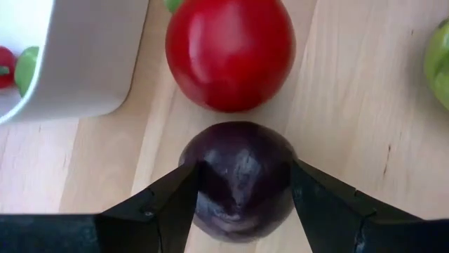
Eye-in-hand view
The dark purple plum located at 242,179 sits 103 mm from the camera.
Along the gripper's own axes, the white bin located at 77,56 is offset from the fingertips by 72 mm to the left, 52 mm up and 1 mm forward.
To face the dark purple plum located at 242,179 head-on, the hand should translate 3 mm to the left and 1 mm down.
